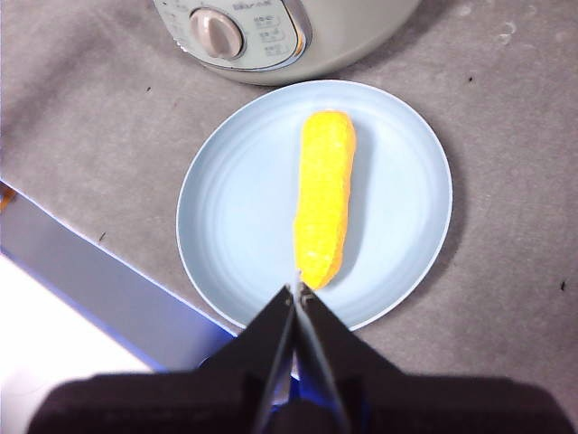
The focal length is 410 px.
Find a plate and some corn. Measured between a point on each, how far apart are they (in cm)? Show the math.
Plate: at (237, 199), depth ≈ 32.7 cm
Corn: at (328, 135), depth ≈ 28.5 cm
Gap in the image plane ≈ 8.2 cm
Depth gap = 32.7 − 28.5 = 4.2 cm
Straight-line distance = √(gap in the image plane² + depth gap²) = √(8.2² + 4.2²) = 9.2 cm
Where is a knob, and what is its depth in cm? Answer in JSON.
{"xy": [215, 31], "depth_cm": 28.2}
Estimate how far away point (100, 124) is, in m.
0.41
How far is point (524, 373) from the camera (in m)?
0.23
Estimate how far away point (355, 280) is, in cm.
27.7
